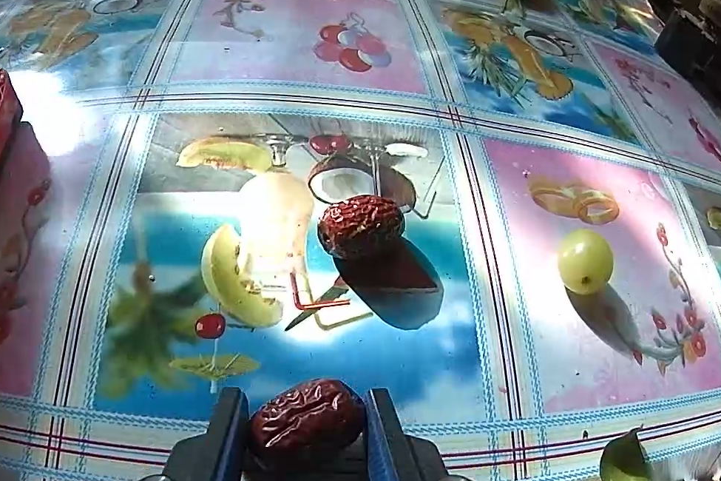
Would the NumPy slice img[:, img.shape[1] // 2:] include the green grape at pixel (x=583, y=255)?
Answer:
Yes.
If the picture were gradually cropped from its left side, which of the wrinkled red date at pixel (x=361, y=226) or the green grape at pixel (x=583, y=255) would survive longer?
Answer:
The green grape.
